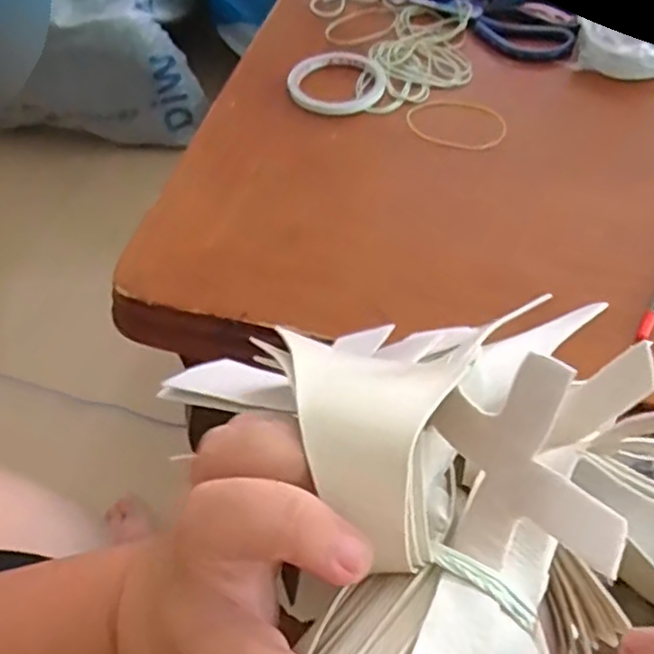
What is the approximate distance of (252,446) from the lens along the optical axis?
196 mm

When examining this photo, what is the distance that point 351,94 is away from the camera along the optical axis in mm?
662

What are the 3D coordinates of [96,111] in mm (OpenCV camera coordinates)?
(-408, -381, 1210)

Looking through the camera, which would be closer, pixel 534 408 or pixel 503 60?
pixel 534 408

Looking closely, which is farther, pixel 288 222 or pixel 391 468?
pixel 288 222

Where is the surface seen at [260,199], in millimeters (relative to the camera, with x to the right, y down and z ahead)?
(-57, -110, 587)

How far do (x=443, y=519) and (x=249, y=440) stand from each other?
0.215 feet

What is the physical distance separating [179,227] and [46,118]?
0.853 metres

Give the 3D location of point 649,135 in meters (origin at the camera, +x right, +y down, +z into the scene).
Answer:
(0.292, -0.173, 0.620)

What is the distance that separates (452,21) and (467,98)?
12.2 centimetres

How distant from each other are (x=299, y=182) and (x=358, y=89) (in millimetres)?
133

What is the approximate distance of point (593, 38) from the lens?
660 millimetres

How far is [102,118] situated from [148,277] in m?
0.810

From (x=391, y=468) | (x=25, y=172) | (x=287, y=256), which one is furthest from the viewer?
(x=25, y=172)

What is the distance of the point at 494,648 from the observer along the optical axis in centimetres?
18.3

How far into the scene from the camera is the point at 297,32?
2.393 ft

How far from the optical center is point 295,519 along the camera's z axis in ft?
0.554

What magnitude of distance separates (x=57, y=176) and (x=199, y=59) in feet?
1.180

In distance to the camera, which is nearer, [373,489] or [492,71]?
[373,489]

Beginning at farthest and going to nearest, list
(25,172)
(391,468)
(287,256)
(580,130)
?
(25,172) > (580,130) > (287,256) > (391,468)

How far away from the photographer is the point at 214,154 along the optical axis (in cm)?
61.1

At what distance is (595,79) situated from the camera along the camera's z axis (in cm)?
66.5

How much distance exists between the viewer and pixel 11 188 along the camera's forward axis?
1328mm
